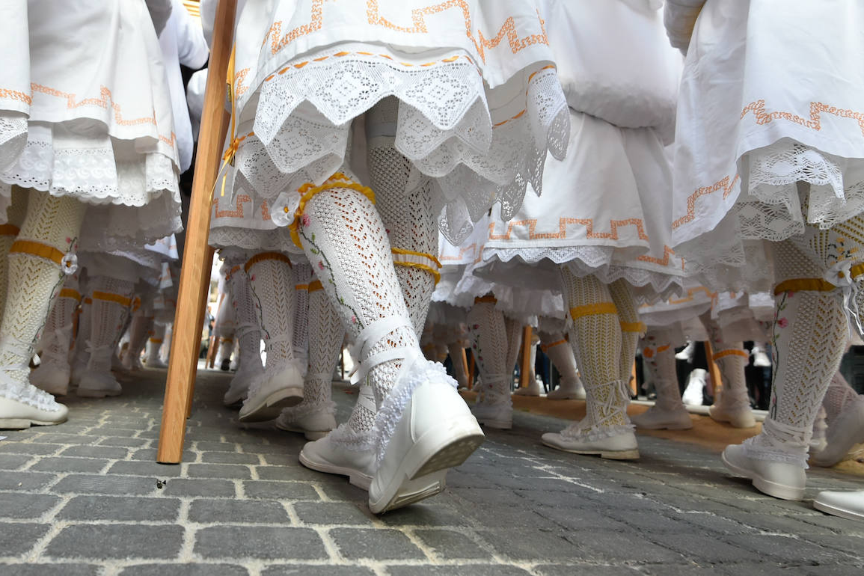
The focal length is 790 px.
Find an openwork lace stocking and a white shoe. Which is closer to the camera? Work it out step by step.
Openwork lace stocking: at (798, 358), depth ~ 162.2 cm
White shoe: at (424, 446), depth ~ 96.6 cm
Comparison: 96.6 < 162.2
Closer to the camera: white shoe
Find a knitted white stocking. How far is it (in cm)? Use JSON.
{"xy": [31, 292], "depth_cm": 179.5}
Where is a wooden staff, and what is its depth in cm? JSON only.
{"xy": [197, 236], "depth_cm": 146.8}
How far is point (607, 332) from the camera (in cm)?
210.5
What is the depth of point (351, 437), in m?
1.261
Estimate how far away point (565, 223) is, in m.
2.036
